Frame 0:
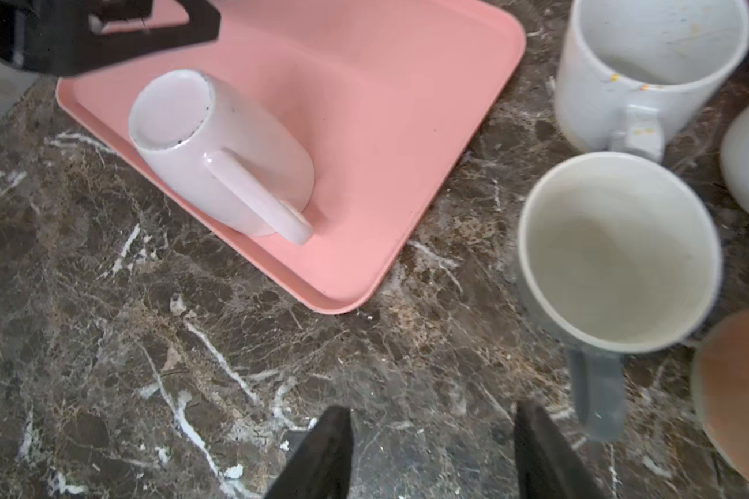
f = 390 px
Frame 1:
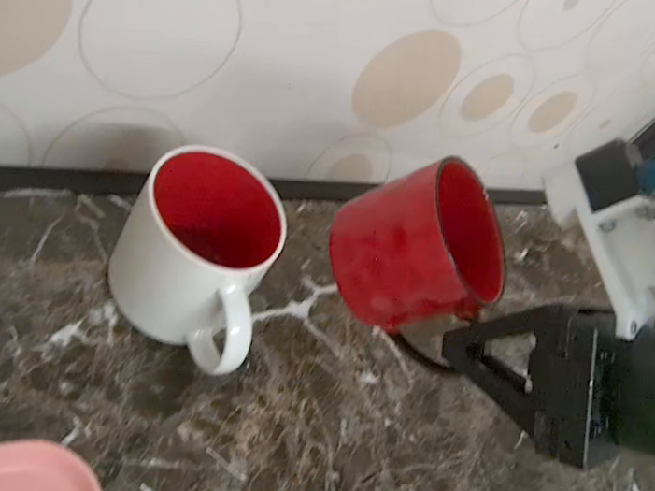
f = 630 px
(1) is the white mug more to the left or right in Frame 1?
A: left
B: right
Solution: A
